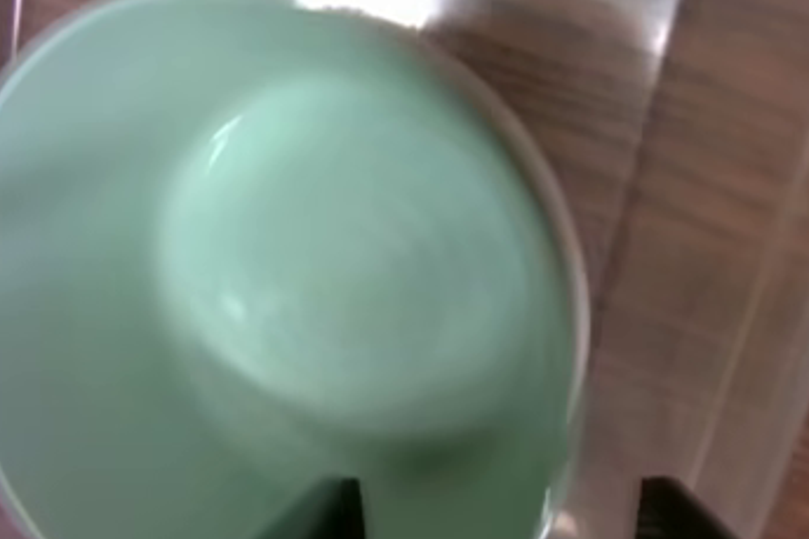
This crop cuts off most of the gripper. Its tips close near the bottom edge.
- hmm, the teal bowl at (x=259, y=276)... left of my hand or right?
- Left.
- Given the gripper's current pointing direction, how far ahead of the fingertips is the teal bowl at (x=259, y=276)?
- 9.2 cm.
